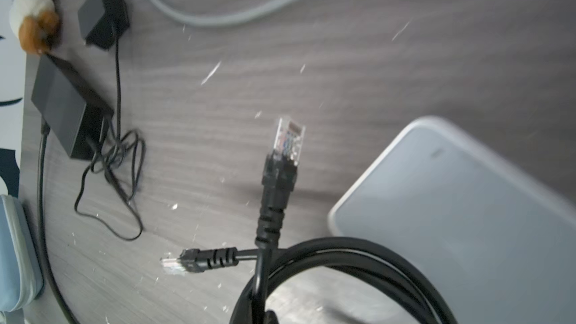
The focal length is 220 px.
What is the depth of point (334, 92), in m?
0.144
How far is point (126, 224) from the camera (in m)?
0.251
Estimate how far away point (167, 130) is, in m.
0.218
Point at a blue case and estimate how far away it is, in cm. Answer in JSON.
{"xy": [12, 261], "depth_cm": 33.9}
